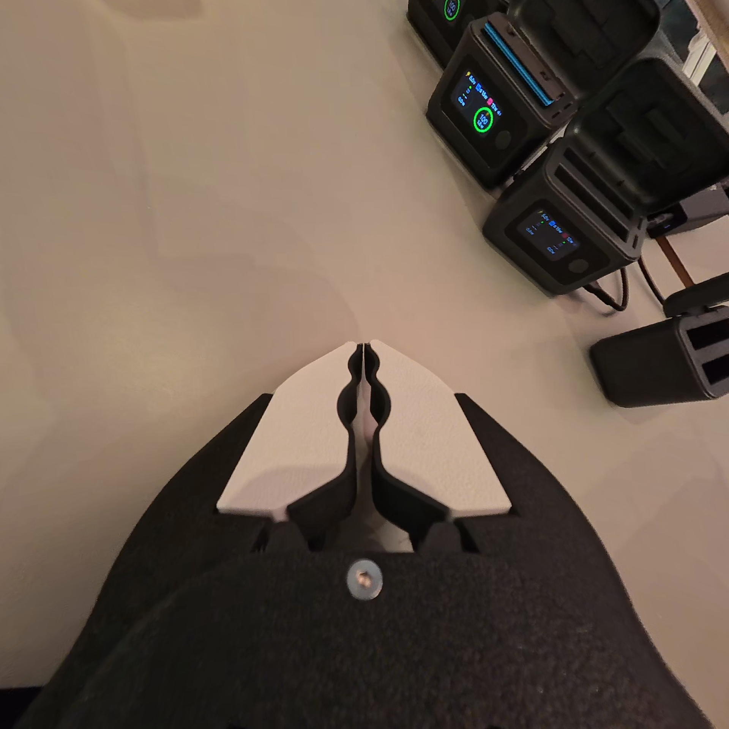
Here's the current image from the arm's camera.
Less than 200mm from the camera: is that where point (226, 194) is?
Yep
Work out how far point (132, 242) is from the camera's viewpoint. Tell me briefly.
In this image, the depth of point (132, 242) is roughly 128mm.
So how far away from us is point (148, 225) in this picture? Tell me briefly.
The depth of point (148, 225) is 132mm.
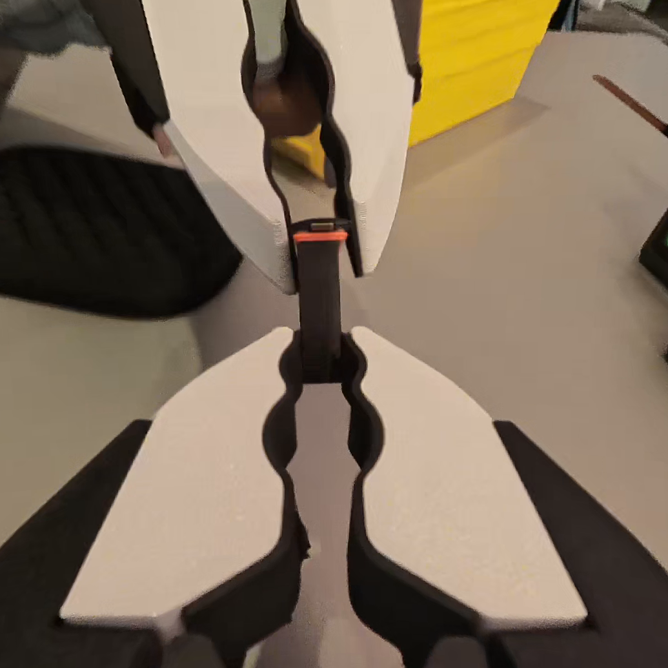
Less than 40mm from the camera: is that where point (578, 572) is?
Nope
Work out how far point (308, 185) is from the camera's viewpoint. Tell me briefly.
In this image, the depth of point (308, 185) is roughly 381mm.
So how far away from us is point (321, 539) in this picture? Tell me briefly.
The depth of point (321, 539) is 195mm.
